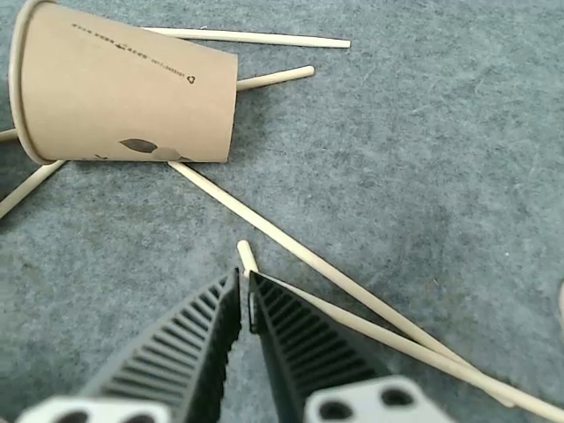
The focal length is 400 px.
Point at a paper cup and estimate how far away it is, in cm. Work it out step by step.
Location: (104, 88)
Endpoints: (122, 24), (122, 159)
Span in the image = 159 - 24 = 135 px
Actual span: about 4.7 cm
Distance = focal length * actual span / span in the image = 400 * 4.7 / 135 = 13.9 cm
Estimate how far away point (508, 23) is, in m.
0.204
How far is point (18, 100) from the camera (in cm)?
12.9
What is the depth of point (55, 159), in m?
0.150
